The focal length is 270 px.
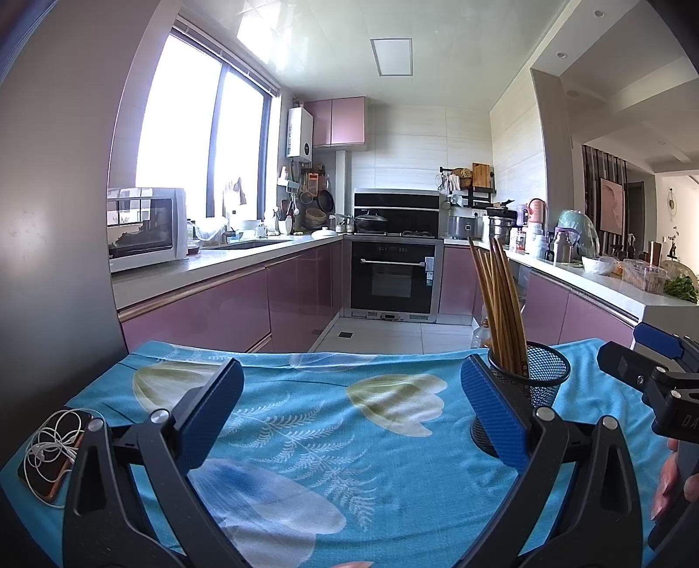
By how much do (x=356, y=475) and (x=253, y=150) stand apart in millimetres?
2501

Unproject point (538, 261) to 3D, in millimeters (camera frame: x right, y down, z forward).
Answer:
(895, -96, 1060)

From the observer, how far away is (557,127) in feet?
4.103

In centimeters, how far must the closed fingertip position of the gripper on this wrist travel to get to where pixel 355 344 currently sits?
197.8

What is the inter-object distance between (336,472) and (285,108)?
2.819 m

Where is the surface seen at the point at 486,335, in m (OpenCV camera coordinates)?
(0.896, 0.356, 1.603)

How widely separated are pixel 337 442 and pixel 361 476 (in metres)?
0.049

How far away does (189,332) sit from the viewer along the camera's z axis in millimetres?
667

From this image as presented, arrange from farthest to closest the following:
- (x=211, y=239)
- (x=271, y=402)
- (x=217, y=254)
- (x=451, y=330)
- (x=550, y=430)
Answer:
(x=451, y=330)
(x=211, y=239)
(x=217, y=254)
(x=271, y=402)
(x=550, y=430)

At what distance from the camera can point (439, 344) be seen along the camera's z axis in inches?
80.57

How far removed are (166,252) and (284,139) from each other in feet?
6.634

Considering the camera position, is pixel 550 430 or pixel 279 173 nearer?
pixel 550 430

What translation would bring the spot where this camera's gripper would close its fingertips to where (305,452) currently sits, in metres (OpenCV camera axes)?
(-0.045, 0.131, 0.091)

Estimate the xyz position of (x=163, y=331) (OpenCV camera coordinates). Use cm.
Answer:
(-48.5, 12.8, 56.2)

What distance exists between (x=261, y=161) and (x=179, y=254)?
1802 mm

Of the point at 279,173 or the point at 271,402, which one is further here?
the point at 279,173

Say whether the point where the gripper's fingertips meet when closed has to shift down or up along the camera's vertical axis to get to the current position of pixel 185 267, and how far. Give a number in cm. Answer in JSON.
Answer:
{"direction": "up", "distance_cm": 7.9}

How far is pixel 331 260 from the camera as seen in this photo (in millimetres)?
2213

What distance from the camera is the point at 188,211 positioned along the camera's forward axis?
1.418 metres

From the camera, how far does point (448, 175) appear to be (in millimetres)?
2601

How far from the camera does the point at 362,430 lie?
0.258 meters

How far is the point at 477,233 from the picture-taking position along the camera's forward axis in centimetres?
237.5

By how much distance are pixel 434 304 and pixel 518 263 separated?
106.6cm

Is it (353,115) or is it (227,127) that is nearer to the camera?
(227,127)

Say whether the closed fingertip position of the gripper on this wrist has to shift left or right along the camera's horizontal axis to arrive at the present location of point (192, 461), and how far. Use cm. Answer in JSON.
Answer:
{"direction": "left", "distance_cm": 5.1}

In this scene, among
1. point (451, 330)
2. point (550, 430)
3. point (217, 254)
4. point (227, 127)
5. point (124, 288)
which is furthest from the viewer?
point (451, 330)

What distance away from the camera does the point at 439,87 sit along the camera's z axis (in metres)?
2.020
